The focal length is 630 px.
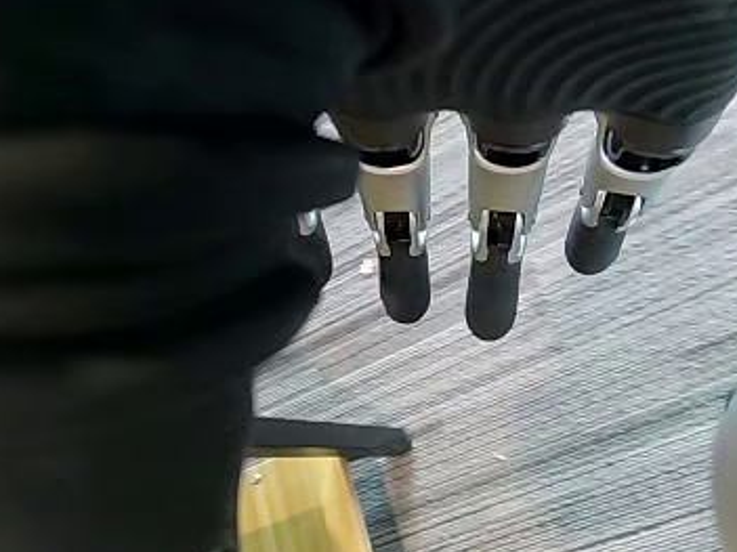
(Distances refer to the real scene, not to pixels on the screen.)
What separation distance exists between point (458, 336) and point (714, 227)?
25.3 cm

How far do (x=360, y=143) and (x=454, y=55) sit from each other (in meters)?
0.032

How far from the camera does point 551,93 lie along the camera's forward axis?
79 millimetres

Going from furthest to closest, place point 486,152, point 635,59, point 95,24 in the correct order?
point 486,152, point 635,59, point 95,24

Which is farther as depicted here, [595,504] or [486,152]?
[595,504]

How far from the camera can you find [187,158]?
0.047 metres

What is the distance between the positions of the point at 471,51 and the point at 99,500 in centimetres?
5.7

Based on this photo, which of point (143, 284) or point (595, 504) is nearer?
point (143, 284)

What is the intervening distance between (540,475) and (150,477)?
55.2 centimetres

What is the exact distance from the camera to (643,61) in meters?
0.074

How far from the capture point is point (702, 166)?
53.5 cm

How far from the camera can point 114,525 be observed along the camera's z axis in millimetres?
54

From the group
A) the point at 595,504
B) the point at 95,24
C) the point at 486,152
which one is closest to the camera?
the point at 95,24

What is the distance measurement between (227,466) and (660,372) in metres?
0.531

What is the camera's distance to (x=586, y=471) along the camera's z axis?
0.530m

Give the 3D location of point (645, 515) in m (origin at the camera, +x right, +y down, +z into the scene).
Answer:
(0.235, 0.204, 0.499)

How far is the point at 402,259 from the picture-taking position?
153mm

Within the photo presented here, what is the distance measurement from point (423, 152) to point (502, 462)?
50.9 centimetres

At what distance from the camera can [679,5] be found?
0.065m

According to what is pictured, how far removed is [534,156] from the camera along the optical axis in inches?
4.82

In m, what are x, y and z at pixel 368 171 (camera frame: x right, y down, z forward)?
(0.000, -0.018, 0.114)

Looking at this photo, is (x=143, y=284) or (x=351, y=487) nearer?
(x=143, y=284)

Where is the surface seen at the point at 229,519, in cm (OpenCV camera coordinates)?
(-1.4, 2.5, 6.5)
